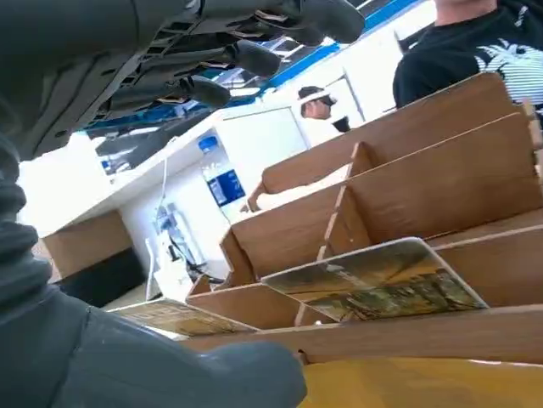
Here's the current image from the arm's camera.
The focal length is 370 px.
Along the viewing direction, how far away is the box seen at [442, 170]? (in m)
around 0.223 m
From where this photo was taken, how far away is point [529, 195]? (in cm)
around 21.2 cm
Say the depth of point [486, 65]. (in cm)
around 67.2 cm
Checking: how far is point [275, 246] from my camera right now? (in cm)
around 27.6 cm
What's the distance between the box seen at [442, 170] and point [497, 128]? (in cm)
around 3.7 cm
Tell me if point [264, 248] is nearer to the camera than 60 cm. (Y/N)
Y
